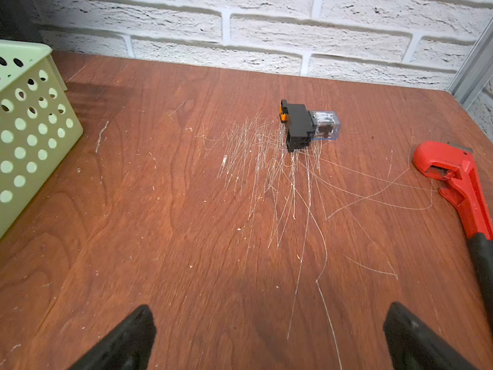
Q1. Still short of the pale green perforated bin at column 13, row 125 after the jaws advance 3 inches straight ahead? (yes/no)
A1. Yes

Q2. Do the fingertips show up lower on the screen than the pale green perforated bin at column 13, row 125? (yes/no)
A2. Yes.

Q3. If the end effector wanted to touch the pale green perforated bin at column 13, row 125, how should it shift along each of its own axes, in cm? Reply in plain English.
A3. Using the gripper's own axes, the move from the fingertips to the pale green perforated bin at column 13, row 125 is 21.5 centimeters to the left, 4.3 centimeters up and 12.7 centimeters forward.

